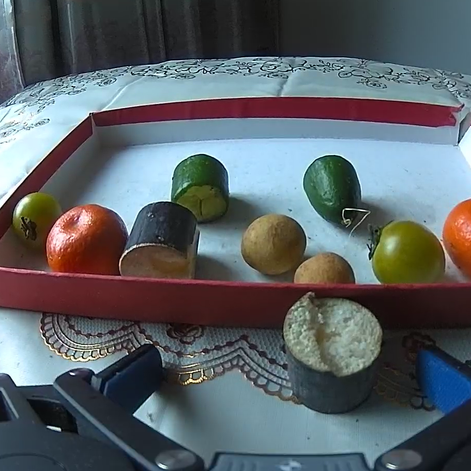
Query: I need the width of the tan round fruit at (273, 246). Answer in mm.
Result: The breadth of the tan round fruit at (273, 246) is about 30mm.
